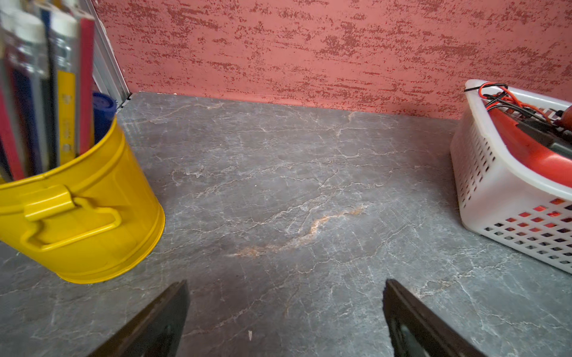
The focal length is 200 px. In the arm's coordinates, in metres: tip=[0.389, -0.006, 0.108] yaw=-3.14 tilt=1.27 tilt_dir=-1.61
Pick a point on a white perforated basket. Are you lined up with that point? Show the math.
White perforated basket: at (515, 207)
Where the gripper would land if lowered straight down: (269, 335)
Offset right in the image ~ 0.234 m
Offset up in the image ~ 0.089 m
Image right, in the arm's axes = (cos(yaw), sin(yaw)) = (cos(-3.14), sin(-3.14)) = (-1.000, -0.002)
Image up, in the arm's axes = (-sin(yaw), cos(yaw)) = (0.002, -1.000)
Move = offset right * image right + offset up * image up = 0.234 * (-1.000, -0.002) + 0.089 * (0.002, -1.000) = (-0.234, -0.089) m
Goal = tip + move = (0.389, -0.006) + (-0.234, -0.089) = (0.155, -0.095) m
Length of the move = sqrt((-0.234)**2 + (-0.089)**2) = 0.250 m
Lined up (within 0.02 m)? 0.250 >= 0.02, so no
